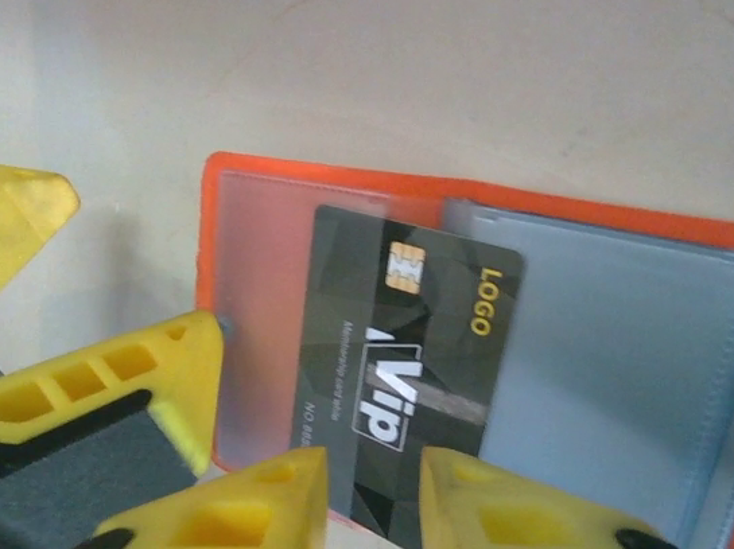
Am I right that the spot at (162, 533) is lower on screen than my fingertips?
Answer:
yes
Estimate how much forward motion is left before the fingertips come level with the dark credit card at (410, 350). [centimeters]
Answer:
4.4
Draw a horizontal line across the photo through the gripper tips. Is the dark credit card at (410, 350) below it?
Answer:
no
